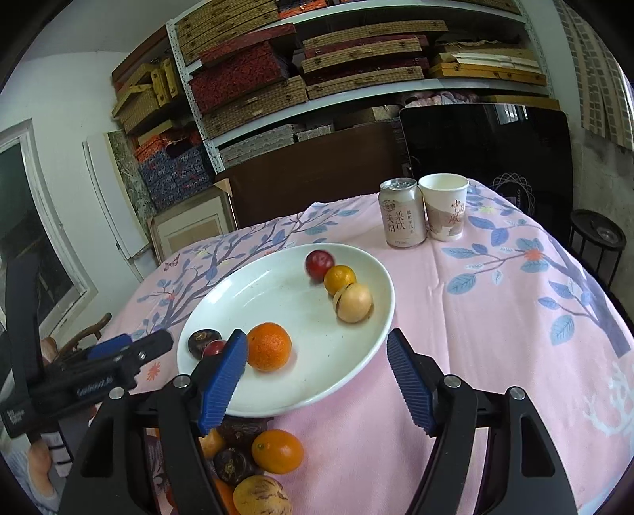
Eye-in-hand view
<question>Based on this photo, what's the distance between the drink can at x=402, y=216 and the paper cup at x=443, y=211?
[A] 0.027 meters
[B] 0.006 meters
[C] 0.058 meters
[D] 0.013 meters</question>
<answer>C</answer>
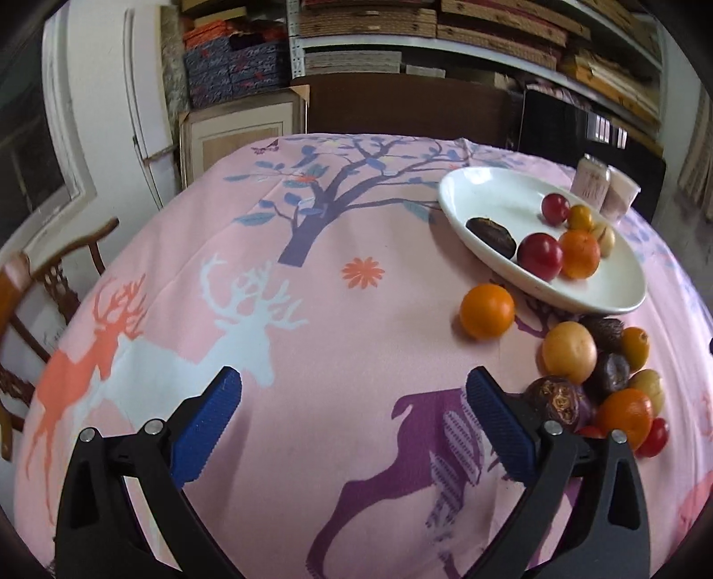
<question>Based on this photo, what's the distance between point x=306, y=231 and the dark fruit at x=490, y=236?
[A] 0.167 meters
[B] 0.269 meters</question>
<answer>A</answer>
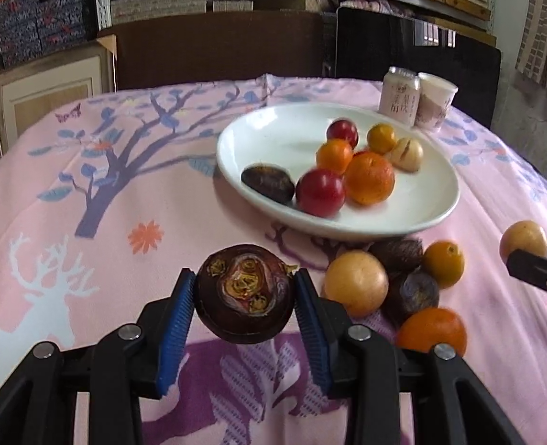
<question>Based on this photo, what's the distance between point x=259, y=333 and the pink printed tablecloth at x=66, y=224?
[A] 0.161 meters
[B] 0.231 meters</question>
<answer>B</answer>
